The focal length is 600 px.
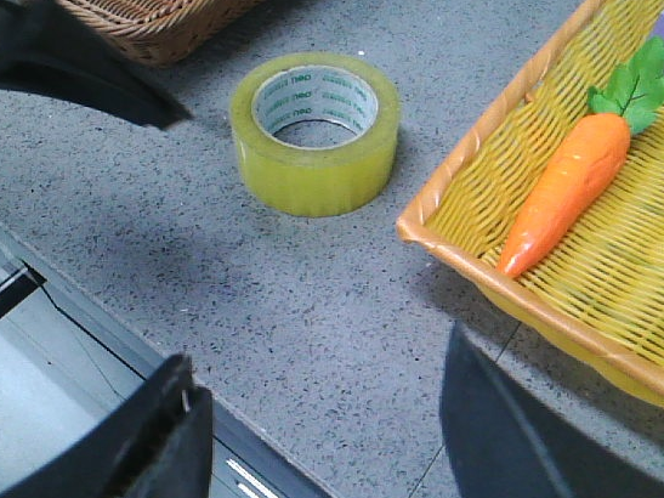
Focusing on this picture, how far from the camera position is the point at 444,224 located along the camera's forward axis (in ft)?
1.056

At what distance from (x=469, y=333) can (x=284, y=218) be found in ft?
0.447

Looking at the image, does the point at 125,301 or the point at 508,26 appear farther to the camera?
the point at 508,26

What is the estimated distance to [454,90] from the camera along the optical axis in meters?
0.466

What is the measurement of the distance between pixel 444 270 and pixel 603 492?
302mm

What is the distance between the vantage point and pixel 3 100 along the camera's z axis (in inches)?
17.67

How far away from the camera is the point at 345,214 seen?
393 mm

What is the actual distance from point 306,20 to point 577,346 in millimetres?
362

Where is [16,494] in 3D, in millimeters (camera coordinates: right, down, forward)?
(-36, 28, 69)

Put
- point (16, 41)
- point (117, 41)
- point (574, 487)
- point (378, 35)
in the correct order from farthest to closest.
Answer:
1. point (378, 35)
2. point (117, 41)
3. point (16, 41)
4. point (574, 487)

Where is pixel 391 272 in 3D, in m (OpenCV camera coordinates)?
(0.036, 0.014, 0.366)

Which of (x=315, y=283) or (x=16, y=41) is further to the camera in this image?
(x=315, y=283)

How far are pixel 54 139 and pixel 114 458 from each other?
40.5 cm

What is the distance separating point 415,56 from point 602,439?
0.317 meters

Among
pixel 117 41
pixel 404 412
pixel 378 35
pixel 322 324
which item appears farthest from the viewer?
pixel 378 35

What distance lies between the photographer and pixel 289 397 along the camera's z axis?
31.9cm

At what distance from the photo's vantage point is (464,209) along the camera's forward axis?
0.336 metres

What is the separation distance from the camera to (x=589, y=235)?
374 mm

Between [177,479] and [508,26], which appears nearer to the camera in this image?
[177,479]

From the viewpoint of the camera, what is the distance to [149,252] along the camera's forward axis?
371mm

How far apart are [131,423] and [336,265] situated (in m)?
0.285

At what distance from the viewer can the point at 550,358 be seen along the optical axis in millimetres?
335

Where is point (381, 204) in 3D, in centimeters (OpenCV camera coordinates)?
(3.3, -3.0, 39.8)
